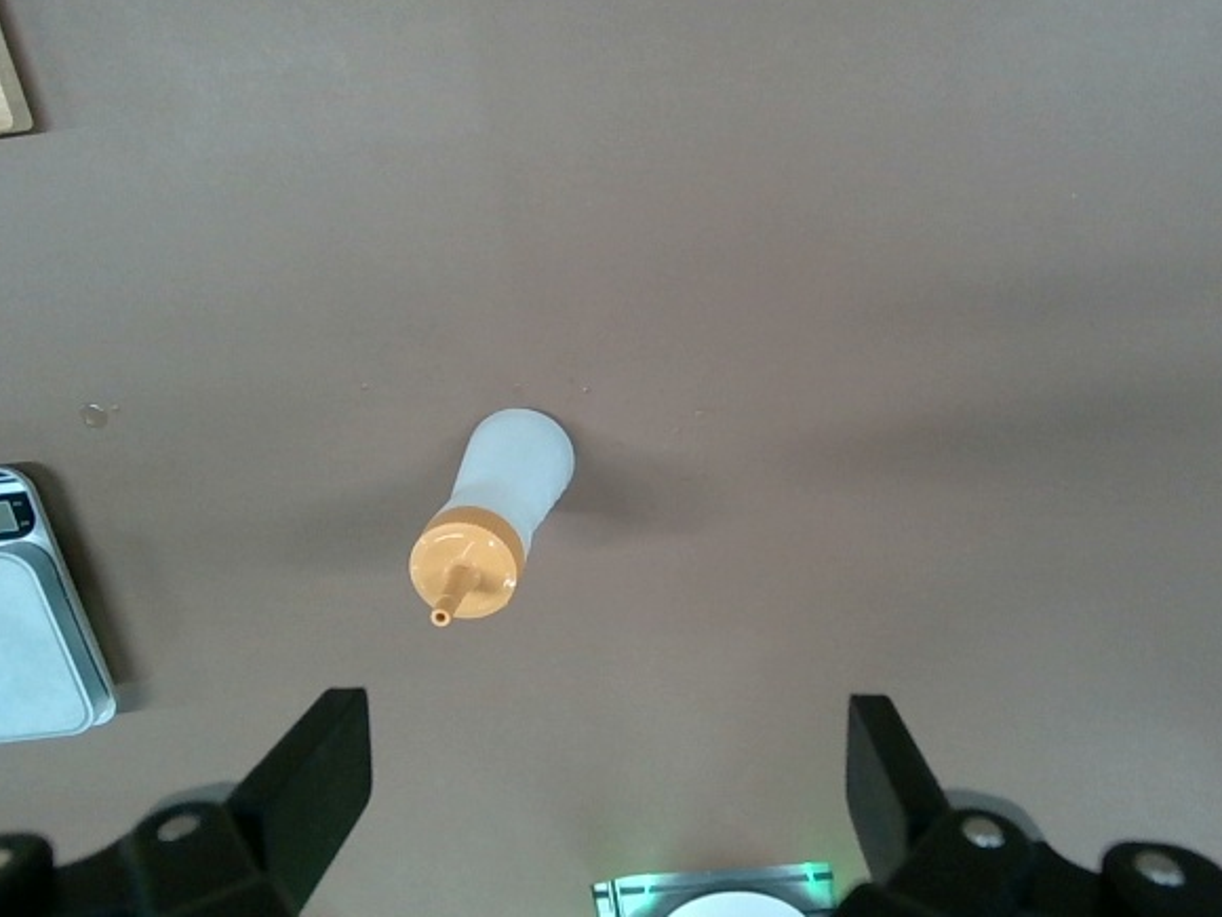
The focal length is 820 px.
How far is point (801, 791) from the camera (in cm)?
63.1
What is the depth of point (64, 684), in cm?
56.3
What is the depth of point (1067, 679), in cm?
59.8
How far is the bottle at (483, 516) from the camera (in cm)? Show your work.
Actual span ≈ 4.7 cm
Endpoints: (449, 499), (530, 540)
Span in pixels = √((530 − 449)² + (540 − 499)²) = 91 px
Depth = focal length × actual span ÷ span in pixels = 820 × 4.7 ÷ 91 = 42.4 cm
